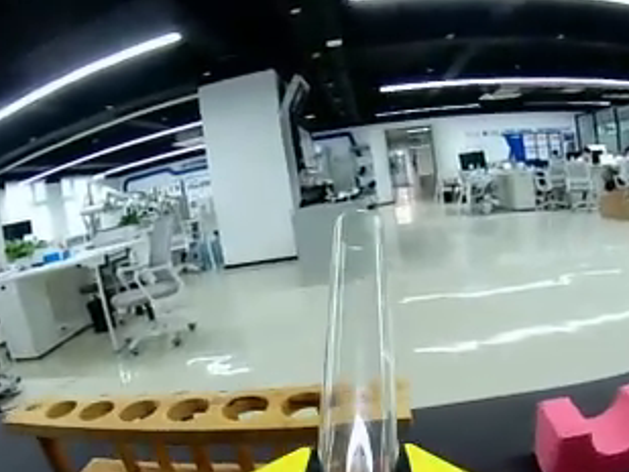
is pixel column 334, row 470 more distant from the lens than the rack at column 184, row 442 No.
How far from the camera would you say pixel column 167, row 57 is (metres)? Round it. 4.30 m.
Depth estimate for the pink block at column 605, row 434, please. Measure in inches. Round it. 7 in.
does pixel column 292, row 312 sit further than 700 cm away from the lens No.
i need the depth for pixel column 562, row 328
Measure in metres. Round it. 2.21 m.
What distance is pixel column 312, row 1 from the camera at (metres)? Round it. 3.31 m.
